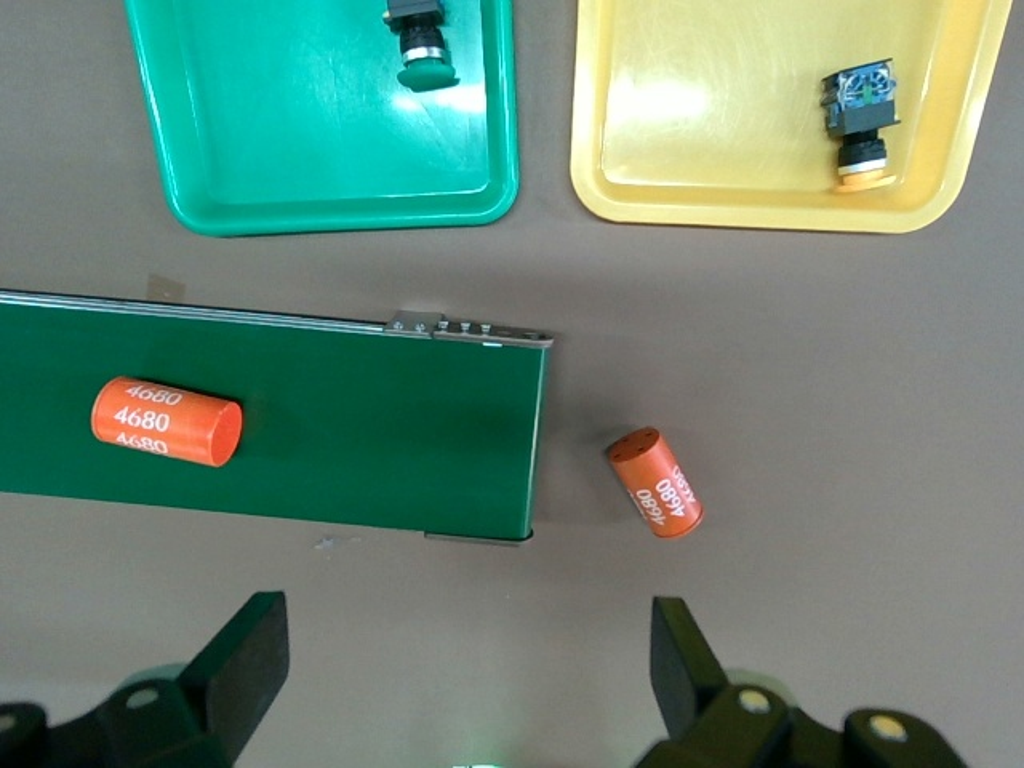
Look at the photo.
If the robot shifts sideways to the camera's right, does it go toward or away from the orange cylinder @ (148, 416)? away from
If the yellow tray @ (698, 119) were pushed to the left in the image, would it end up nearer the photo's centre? yes
